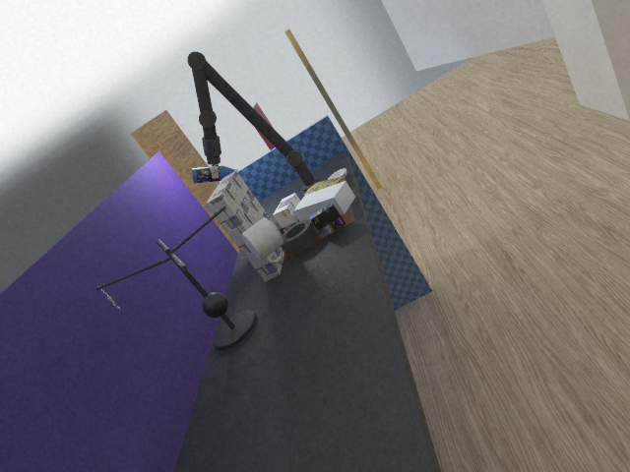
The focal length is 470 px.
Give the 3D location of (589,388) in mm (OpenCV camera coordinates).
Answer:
(908, 507, 1542)

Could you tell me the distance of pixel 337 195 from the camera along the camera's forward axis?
1481 millimetres

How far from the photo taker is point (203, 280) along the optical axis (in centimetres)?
186.4

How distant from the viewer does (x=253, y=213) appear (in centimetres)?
141.9

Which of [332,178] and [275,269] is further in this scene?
[332,178]

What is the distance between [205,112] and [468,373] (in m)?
1.423

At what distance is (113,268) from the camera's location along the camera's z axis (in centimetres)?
140.5

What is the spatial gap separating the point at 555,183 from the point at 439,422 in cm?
156.2

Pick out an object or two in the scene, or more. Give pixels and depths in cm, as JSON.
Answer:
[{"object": "bottle", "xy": [208, 176], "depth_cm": 175.5}, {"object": "box", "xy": [325, 198], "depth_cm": 150.5}, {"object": "ball", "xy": [215, 305], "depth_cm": 101.4}]

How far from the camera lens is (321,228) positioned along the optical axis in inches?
55.82

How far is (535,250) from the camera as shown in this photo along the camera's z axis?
2.234 m

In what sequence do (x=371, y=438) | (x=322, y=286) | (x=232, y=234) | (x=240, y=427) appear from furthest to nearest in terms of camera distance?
(x=232, y=234)
(x=322, y=286)
(x=240, y=427)
(x=371, y=438)

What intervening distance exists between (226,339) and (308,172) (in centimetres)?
82.7

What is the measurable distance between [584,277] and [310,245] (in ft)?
4.080

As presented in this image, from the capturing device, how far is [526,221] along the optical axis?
8.058 feet

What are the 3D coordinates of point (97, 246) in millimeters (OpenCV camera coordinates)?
(-650, 31, 1393)

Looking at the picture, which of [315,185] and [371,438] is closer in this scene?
[371,438]

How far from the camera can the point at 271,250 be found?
4.040ft
